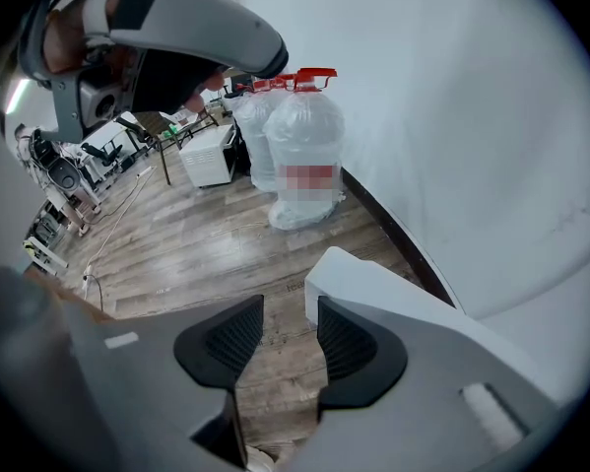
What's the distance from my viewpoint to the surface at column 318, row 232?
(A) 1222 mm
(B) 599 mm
B
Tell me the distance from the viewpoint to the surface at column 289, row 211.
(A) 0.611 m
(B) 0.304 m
A
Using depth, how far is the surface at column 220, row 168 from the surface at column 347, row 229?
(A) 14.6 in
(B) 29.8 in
B
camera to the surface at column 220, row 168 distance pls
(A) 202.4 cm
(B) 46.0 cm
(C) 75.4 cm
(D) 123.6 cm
C
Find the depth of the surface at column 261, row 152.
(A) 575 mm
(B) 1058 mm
A
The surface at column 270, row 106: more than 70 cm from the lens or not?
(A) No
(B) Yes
A
